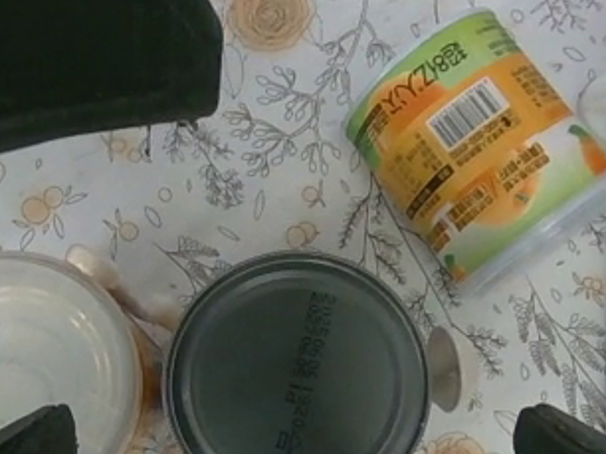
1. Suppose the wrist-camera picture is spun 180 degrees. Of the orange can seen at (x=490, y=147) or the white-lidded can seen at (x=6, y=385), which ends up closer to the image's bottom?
The orange can
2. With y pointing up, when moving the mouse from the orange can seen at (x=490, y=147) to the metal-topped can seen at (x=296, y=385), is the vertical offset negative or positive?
Negative
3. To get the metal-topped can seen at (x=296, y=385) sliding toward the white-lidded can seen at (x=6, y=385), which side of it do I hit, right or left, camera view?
Right
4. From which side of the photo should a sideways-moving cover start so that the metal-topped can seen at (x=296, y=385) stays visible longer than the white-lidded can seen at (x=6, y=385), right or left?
Left
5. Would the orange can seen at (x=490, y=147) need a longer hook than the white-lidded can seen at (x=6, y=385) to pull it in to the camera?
Yes
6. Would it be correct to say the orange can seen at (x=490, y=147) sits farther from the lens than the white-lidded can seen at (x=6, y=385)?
Yes
